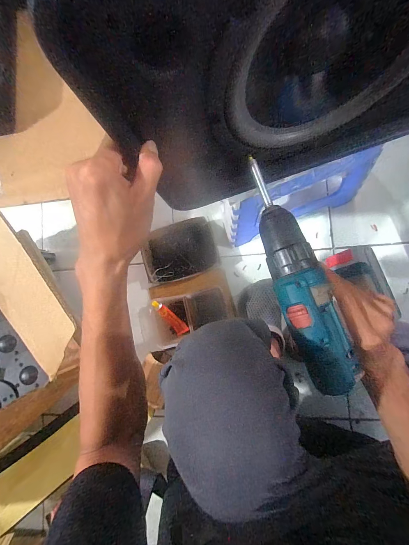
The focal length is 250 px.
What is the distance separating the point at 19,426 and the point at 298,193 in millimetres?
821

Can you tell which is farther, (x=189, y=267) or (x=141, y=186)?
(x=189, y=267)

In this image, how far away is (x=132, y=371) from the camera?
0.963 feet

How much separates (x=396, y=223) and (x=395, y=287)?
0.15 meters

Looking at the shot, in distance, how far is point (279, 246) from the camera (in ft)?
0.83

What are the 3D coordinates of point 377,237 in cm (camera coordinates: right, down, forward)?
(42.0, -8.5, 60.5)

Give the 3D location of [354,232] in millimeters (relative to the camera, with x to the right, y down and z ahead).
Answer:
(368, -99, 614)

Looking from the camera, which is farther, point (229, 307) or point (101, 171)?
point (229, 307)

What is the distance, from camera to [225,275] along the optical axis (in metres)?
0.65

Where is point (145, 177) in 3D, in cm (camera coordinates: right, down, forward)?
(-5.0, -8.0, 20.9)

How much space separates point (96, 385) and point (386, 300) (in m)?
0.32

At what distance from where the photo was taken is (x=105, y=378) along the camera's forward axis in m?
0.27

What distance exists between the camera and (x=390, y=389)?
28.0cm

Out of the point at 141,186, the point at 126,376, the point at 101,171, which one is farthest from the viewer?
the point at 126,376

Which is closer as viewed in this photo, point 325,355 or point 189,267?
point 325,355

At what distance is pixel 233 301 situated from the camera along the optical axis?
63.7 cm

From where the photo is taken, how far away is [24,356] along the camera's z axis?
0.51 metres

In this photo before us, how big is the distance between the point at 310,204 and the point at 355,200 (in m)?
0.13

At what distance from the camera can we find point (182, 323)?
2.035ft

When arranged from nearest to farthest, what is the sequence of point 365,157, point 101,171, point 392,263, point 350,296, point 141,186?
point 101,171
point 141,186
point 350,296
point 365,157
point 392,263

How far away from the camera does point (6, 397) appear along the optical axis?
478 millimetres

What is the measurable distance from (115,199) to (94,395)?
0.21 m

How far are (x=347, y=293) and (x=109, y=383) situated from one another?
26.5 centimetres
